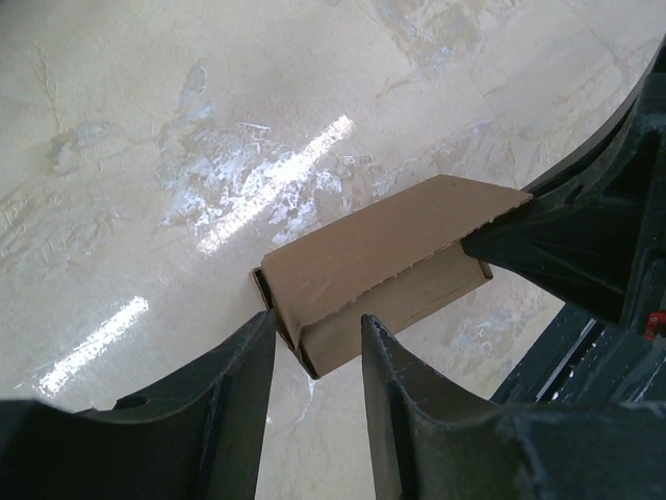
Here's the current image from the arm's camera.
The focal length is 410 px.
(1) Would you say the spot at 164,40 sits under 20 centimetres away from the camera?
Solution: no
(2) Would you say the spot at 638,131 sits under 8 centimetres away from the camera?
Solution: no
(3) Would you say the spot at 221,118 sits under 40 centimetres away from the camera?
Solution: yes
